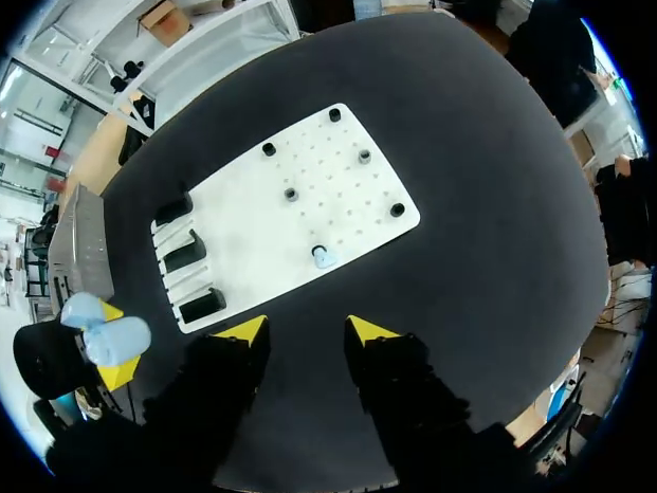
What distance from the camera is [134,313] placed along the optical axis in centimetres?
23.6

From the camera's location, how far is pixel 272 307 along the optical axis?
8.34 inches

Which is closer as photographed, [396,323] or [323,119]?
[396,323]

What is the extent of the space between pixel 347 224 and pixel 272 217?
0.243ft

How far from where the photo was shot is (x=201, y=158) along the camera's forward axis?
9.49 inches

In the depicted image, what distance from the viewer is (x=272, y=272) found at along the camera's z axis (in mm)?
211

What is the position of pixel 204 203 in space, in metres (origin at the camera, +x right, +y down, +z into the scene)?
(-0.143, -0.049, 0.228)

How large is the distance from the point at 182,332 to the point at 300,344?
0.156m

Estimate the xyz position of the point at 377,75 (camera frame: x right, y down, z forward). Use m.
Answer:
(0.067, -0.220, 0.223)

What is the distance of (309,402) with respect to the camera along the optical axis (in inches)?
7.83

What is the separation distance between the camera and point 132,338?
75mm

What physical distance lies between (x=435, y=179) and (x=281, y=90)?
8.62 inches

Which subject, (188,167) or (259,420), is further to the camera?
(188,167)

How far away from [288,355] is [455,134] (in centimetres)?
30.4

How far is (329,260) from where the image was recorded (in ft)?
0.650

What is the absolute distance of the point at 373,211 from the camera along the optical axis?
0.674ft

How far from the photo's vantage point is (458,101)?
0.207 m

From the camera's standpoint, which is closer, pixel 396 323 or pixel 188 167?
pixel 396 323

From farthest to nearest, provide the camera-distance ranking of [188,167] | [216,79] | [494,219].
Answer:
[216,79]
[188,167]
[494,219]

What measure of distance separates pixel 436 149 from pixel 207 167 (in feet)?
0.886

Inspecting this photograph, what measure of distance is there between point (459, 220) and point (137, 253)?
16.64 inches

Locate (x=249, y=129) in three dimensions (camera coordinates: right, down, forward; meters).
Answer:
(-0.096, -0.144, 0.235)

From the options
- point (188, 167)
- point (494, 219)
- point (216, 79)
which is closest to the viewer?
point (494, 219)
